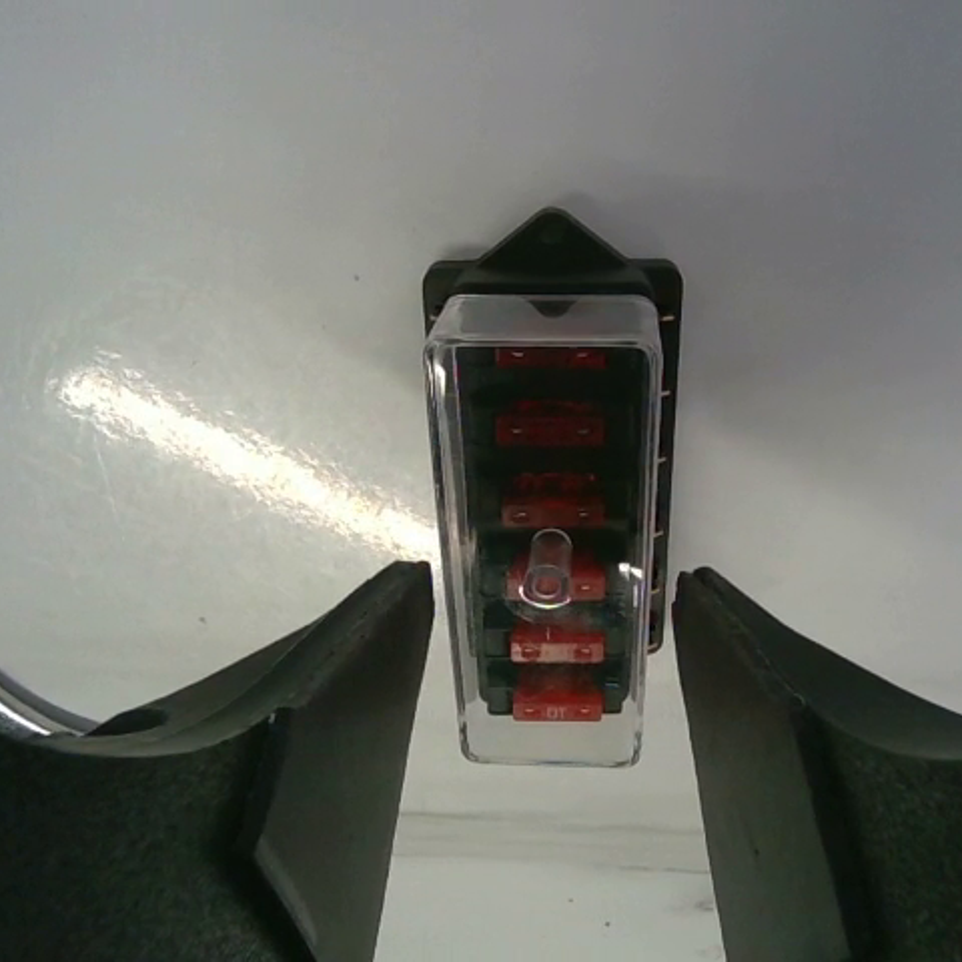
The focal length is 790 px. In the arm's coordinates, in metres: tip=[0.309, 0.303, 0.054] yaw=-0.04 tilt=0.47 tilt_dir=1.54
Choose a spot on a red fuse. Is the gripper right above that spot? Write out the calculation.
Red fuse: pixel (554, 692)
Going straight down, the gripper lands at: (537, 581)
Offset right in the picture ≈ 0.002 m
Offset up in the picture ≈ -0.028 m
Picture right, in the arm's axes = (cos(yaw), sin(yaw)) = (cos(-0.04), sin(-0.04)) = (0.999, -0.040)
Picture up, in the arm's axes = (-sin(yaw), cos(yaw)) = (0.040, 0.999)
Move = offset right * picture right + offset up * picture up = 0.002 * (0.999, -0.040) + (-0.028) * (0.040, 0.999) = (0.001, -0.028) m
Target = tip + move = (0.309, 0.303) + (0.001, -0.028) = (0.310, 0.275) m
Distance to move = sqrt(0.001^2 + (-0.028)^2) = 0.028 m
Lined up (within 0.02 m)? 0.028 >= 0.02, so no
